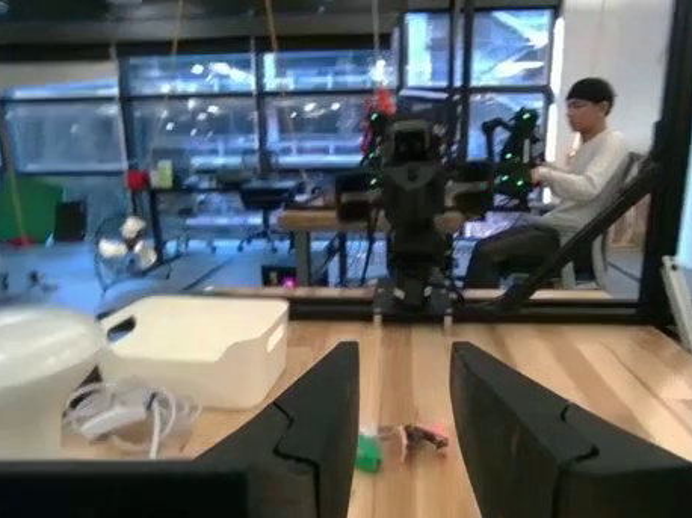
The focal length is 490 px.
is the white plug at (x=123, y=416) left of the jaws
Yes.
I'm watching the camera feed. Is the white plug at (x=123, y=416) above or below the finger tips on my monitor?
Below.
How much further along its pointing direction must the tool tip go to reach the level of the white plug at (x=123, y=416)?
Approx. 28 cm.
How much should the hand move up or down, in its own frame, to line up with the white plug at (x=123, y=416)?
Down 22 cm.
